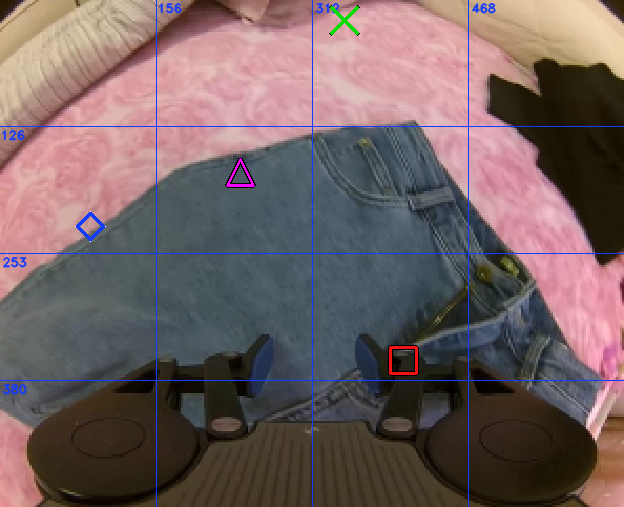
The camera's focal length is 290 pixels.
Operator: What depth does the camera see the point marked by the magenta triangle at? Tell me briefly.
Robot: Depth: 23.2 cm.
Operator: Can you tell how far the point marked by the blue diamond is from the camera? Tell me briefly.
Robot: It's roughly 21.7 cm from the lens.
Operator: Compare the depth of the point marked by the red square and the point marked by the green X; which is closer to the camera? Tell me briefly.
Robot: The point marked by the red square is closer to the camera.
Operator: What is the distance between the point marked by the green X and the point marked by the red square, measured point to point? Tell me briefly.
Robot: About 55.3 cm apart.
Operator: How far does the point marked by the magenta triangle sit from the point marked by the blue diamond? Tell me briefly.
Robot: Close to 15.8 cm.
